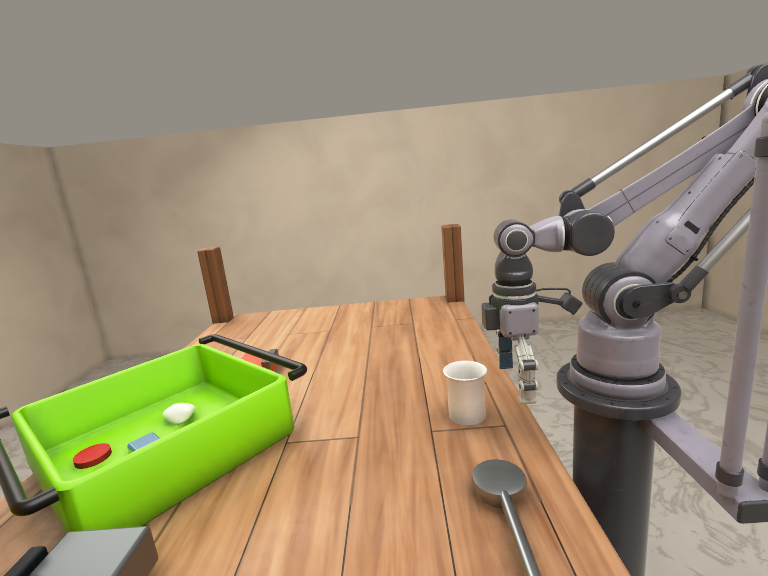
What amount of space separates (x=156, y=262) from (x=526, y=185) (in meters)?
2.902

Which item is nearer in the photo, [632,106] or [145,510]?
[145,510]

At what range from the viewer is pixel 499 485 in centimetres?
55.9

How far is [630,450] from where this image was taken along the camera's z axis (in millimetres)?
620

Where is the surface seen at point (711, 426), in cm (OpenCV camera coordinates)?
(150.0, 63.5, 191.4)

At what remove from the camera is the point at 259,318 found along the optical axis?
1496 mm

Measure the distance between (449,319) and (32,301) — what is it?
118.14 inches

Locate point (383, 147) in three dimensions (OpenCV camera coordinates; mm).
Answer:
(-4, -1023, 3041)

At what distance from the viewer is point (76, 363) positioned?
3.154 meters

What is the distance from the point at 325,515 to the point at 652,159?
3.430 metres

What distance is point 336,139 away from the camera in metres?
3.031

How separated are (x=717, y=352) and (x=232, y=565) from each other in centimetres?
306.8

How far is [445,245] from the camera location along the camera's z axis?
1.409 m

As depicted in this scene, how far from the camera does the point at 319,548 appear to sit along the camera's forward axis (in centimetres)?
52.4

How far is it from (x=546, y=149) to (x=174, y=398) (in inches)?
116.03

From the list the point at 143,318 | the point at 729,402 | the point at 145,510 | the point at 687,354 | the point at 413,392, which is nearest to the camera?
the point at 729,402

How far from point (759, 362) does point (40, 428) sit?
10.717ft

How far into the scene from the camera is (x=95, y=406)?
82.3cm

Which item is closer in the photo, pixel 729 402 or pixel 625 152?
pixel 729 402

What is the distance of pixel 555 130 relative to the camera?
2.997 m

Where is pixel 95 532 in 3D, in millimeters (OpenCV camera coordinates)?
(-326, 276, 472)

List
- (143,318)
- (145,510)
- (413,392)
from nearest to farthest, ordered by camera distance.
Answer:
(145,510) → (413,392) → (143,318)

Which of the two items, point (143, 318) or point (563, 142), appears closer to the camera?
point (563, 142)
